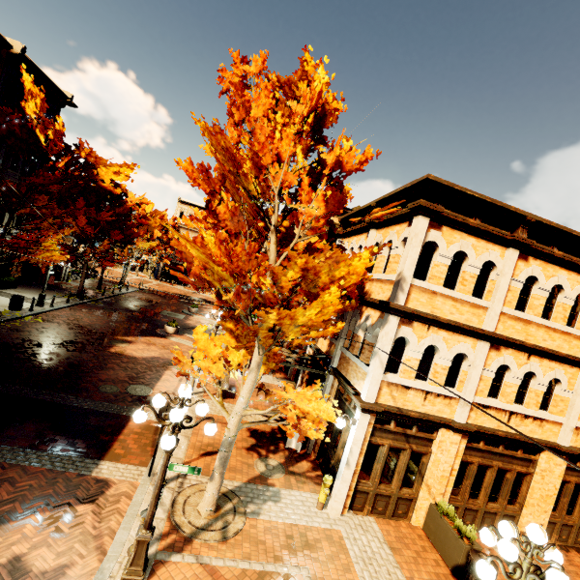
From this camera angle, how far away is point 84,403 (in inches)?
432

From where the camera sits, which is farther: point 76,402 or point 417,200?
point 76,402

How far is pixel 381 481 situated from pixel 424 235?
740cm

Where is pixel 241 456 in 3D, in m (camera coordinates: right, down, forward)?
(-1.61, 5.53, 10.23)

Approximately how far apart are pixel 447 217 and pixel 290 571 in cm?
936

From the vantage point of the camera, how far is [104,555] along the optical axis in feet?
19.9

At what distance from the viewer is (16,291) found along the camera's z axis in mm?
21960

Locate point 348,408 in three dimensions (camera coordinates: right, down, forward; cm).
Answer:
(193, 389, 1009)

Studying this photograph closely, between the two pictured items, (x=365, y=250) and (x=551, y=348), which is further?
(x=551, y=348)

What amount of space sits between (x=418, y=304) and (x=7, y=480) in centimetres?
1093

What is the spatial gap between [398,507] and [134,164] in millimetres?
18975

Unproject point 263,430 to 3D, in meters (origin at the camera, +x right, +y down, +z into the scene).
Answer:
(-1.05, 5.63, 12.33)

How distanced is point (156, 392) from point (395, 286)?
1079 cm

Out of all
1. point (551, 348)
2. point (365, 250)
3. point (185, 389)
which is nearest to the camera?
point (185, 389)

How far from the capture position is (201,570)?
616 cm

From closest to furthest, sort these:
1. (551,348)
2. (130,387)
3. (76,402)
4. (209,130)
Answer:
(209,130), (551,348), (76,402), (130,387)

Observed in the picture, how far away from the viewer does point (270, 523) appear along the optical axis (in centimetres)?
781

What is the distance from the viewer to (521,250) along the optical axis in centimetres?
903

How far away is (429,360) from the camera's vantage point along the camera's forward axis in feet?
29.8

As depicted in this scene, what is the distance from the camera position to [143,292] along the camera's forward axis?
3702cm

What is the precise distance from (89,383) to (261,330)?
32.4 feet

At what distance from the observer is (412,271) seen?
8422mm

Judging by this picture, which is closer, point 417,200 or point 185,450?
point 417,200
